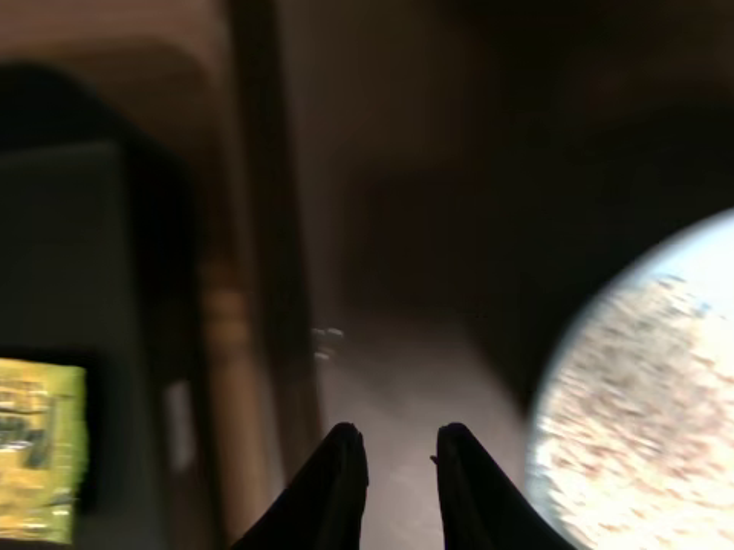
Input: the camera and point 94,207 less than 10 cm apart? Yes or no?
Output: no
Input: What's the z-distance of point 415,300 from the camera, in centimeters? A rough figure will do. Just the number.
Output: 15
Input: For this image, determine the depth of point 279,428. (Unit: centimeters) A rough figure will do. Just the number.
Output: 15
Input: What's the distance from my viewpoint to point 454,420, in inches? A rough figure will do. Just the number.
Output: 6
